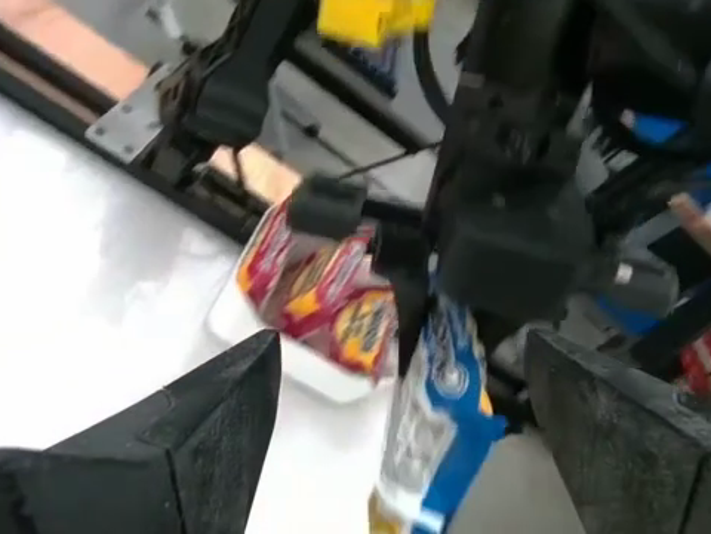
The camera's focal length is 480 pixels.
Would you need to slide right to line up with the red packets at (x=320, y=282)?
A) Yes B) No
B) No

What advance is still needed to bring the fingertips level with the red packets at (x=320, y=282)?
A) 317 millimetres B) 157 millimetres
A) 317 millimetres

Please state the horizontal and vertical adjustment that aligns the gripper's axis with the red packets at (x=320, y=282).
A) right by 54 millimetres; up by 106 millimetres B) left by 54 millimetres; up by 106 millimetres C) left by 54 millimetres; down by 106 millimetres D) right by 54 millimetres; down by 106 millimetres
C) left by 54 millimetres; down by 106 millimetres

